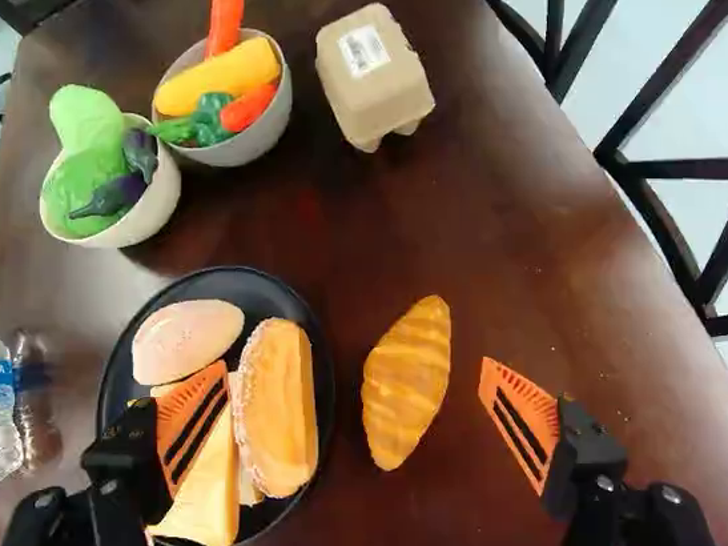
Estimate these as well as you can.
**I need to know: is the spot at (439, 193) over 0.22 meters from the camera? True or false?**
true

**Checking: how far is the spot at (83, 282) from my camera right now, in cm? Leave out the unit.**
39.2

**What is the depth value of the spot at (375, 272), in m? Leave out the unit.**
0.318

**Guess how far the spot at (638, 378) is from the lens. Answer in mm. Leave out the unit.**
246

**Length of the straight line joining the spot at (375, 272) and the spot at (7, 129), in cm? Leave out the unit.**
73.1

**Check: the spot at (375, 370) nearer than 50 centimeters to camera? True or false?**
true

